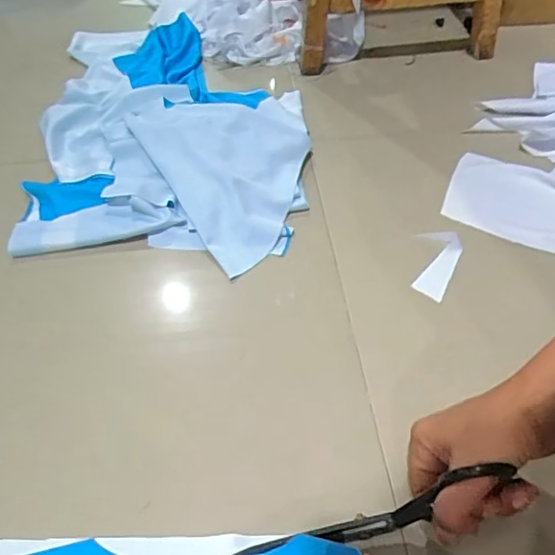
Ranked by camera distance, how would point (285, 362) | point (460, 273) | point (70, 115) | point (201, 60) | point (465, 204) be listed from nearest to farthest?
point (285, 362) < point (460, 273) < point (465, 204) < point (70, 115) < point (201, 60)

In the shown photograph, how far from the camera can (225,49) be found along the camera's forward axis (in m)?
0.893

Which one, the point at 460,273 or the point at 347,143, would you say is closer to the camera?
the point at 460,273

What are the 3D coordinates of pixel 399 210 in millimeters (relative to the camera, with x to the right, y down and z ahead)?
(157, -85, 690)

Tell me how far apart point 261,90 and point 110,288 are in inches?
15.84

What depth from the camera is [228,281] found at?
595 millimetres

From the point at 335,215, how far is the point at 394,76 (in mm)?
345

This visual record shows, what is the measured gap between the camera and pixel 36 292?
0.590 m

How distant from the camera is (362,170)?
2.424ft

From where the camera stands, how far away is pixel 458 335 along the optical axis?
1.810 ft

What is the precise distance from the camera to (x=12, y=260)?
605 mm

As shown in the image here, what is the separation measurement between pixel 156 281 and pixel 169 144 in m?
0.177

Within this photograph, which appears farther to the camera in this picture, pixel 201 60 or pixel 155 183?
pixel 201 60

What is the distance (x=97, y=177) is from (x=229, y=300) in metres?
0.240

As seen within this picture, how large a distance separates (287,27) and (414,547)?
2.678 ft

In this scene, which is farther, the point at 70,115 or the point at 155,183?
the point at 70,115

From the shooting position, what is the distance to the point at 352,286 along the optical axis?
0.597 m

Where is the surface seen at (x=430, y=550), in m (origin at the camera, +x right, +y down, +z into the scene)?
(0.118, 0.211, 0.416)

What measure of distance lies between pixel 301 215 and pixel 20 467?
0.401 metres

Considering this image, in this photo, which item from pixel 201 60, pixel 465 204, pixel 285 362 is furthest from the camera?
pixel 201 60

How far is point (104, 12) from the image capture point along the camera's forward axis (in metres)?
1.292

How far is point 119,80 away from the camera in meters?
0.832

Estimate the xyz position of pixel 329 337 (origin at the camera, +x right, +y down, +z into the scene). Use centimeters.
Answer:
(5.4, 6.2, 55.4)
